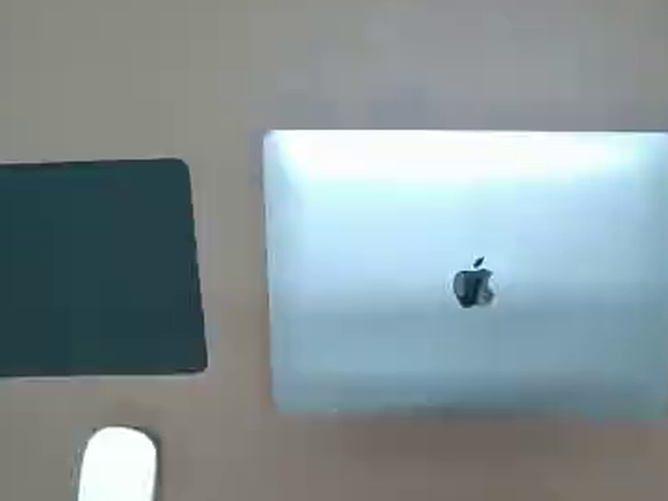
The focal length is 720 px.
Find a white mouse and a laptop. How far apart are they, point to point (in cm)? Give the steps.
White mouse: pixel (119, 466), depth ~ 55.7 cm
Laptop: pixel (457, 271), depth ~ 53.4 cm
Offset across the image ~ 30.2 cm
Depth offset = 55.7 - 53.4 = 2.3 cm
Straight-line distance = sqrt(offset across the image**2 + depth offset**2) = sqrt(30.2**2 + 2.3**2) = 30.3 cm
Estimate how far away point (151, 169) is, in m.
0.533
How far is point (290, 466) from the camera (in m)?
0.583
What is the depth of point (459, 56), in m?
0.512
